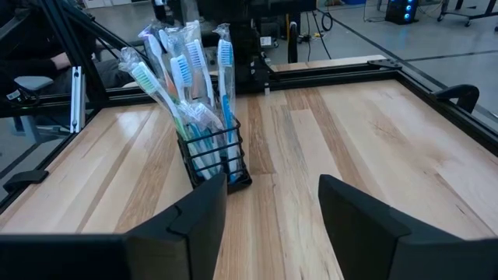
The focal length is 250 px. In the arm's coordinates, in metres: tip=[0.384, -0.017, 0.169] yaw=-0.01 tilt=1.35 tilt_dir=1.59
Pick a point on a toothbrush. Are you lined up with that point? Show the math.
Toothbrush: at (141, 73)
Spot straight below the gripper: below the picture
Error right in the picture ≈ -0.118 m
Error up in the picture ≈ 0.163 m
Picture right, in the arm's axes = (cos(yaw), sin(yaw)) = (cos(-0.01), sin(-0.01)) = (1.000, -0.010)
Picture up, in the arm's axes = (-sin(yaw), cos(yaw)) = (0.010, 1.000)
Move = error right × picture right + error up × picture up = -0.118 × (1.000, -0.010) + 0.163 × (0.010, 1.000) = (-0.116, 0.164) m
Goal = tip + move = (0.384, -0.017) + (-0.116, 0.164) = (0.268, 0.147) m
Length of the move = √((-0.116)² + 0.164²) = 0.201 m
Lined up (within 0.02 m)? 0.201 ≥ 0.02, so no
